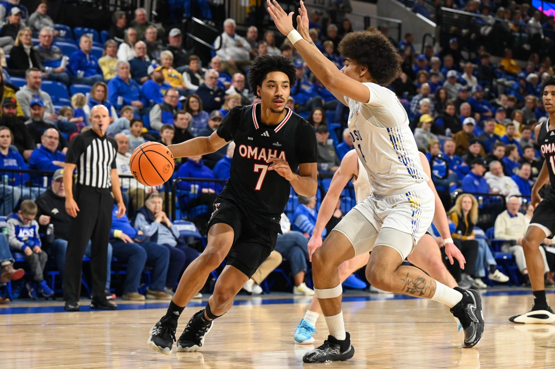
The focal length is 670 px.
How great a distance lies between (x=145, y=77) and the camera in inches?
479

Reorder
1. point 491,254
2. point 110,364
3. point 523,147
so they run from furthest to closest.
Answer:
point 523,147, point 491,254, point 110,364

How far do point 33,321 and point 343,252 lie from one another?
341 centimetres

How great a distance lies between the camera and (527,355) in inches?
169

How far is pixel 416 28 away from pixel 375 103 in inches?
761

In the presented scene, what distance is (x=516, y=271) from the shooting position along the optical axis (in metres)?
12.8

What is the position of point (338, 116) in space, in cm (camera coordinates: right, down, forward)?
(125, -139, 1380)

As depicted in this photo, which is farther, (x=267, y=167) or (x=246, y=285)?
(x=246, y=285)

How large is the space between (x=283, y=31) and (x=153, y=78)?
849cm

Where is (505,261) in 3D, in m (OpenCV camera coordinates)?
(4.24, 1.44, 12.53)

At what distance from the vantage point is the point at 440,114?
15.9 metres

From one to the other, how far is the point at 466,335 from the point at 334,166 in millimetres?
7570

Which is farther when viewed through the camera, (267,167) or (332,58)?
(332,58)

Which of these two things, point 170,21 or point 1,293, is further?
point 170,21

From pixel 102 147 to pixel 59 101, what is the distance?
409cm

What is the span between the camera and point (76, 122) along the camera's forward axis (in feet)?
33.0

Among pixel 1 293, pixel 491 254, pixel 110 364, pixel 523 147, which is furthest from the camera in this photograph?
pixel 523 147

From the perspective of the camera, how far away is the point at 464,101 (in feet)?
55.9

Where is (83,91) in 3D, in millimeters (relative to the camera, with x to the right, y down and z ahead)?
(-3312, -1586, 11500)

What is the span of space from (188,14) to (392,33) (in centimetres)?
811

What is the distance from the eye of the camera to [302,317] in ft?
22.5

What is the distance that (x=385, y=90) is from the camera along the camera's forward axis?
160 inches

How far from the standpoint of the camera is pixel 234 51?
48.2ft
